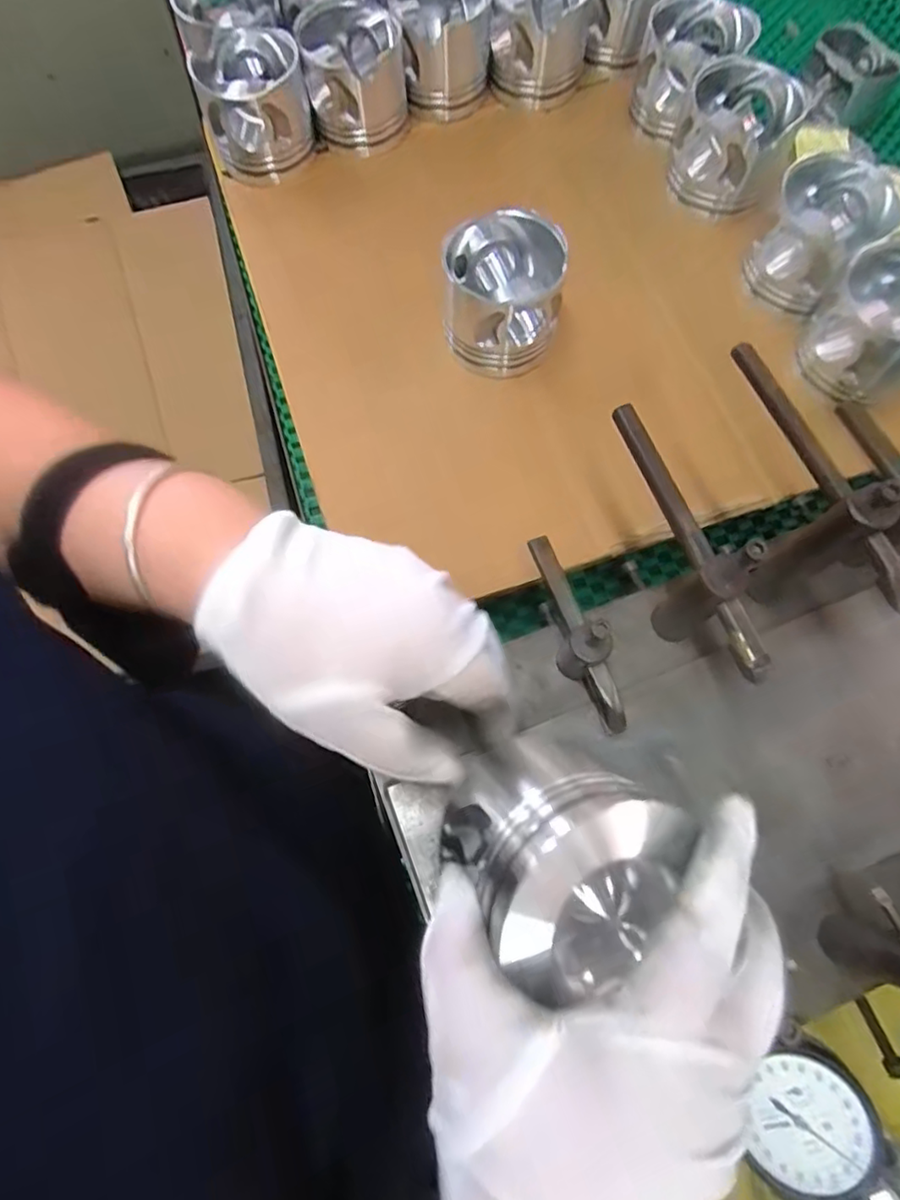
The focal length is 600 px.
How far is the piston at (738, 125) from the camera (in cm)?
49.5
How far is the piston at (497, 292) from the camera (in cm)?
44.1
